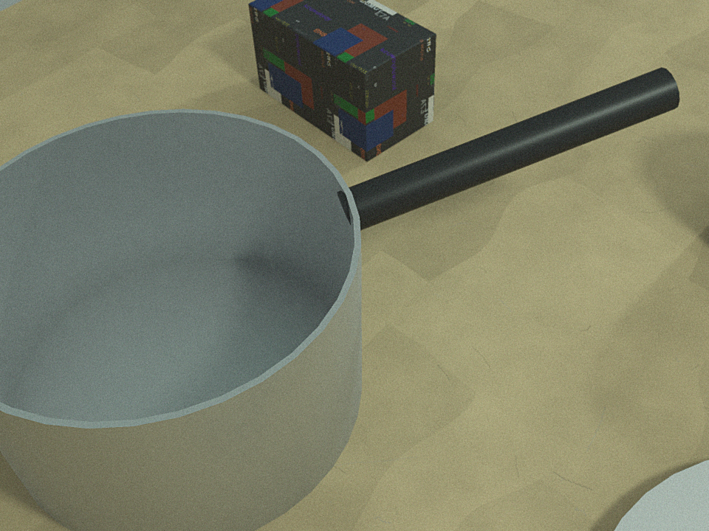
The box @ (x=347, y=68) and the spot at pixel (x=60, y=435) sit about 31.8 centimeters from each other.
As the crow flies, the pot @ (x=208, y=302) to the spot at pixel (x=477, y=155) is 19.4 centimeters.
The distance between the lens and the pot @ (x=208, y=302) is 52.2 centimeters.
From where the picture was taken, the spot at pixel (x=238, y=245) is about 53.5 centimeters away.
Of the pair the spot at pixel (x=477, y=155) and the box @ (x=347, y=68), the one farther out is the box @ (x=347, y=68).
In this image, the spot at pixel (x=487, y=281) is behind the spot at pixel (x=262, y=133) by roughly 7.0 centimeters.
